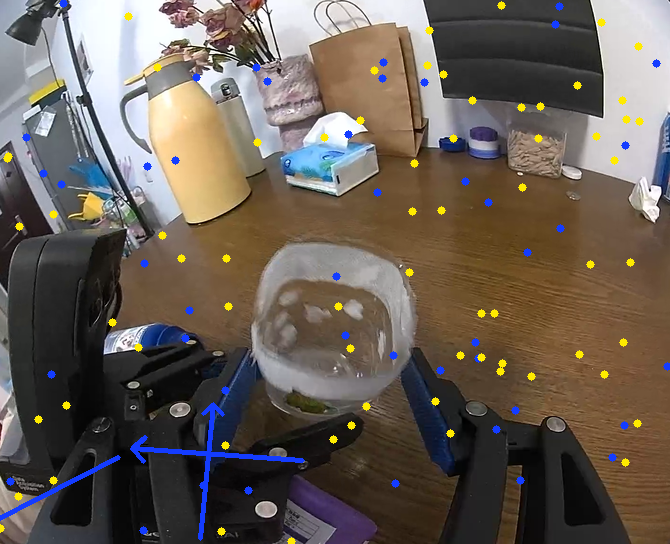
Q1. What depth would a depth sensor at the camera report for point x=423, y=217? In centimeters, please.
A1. Point x=423, y=217 has a depth from the camera of 34.1 cm.

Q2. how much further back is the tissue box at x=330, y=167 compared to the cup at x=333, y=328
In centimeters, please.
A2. The distance from the camera to the tissue box at x=330, y=167 exceeds that to the cup at x=333, y=328 by 28.1 cm.

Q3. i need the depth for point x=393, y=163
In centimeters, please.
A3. Relative to the camera, point x=393, y=163 sits at a depth of 50.0 cm.

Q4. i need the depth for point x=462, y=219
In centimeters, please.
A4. From the look of it, point x=462, y=219 is 32.2 cm from the camera.

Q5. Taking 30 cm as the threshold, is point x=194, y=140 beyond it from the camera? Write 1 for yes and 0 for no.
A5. 1

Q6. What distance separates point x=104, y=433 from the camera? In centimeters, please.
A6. Point x=104, y=433 sits 5.4 cm from the camera.

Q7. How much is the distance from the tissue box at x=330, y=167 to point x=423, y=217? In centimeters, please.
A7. The vector from the tissue box at x=330, y=167 to point x=423, y=217 has a length of 15.3 cm.

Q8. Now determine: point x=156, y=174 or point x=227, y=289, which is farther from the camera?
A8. Of the pair point x=156, y=174 and point x=227, y=289, the one farther out is point x=156, y=174.

